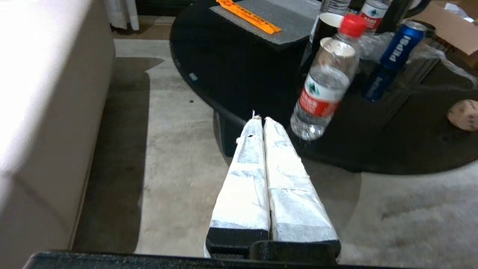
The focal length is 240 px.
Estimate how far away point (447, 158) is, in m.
0.47
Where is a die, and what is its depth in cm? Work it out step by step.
Location: (464, 114)
Opposite edges: (462, 99), (462, 130)
Size in the image = 130 - 99 = 31 px
Physical size ~ 6.7 cm
Distance from the camera = focal length * physical size / size in the image = 240 * 6.7 / 31 = 51.9 cm
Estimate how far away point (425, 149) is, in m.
0.48
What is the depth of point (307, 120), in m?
0.42
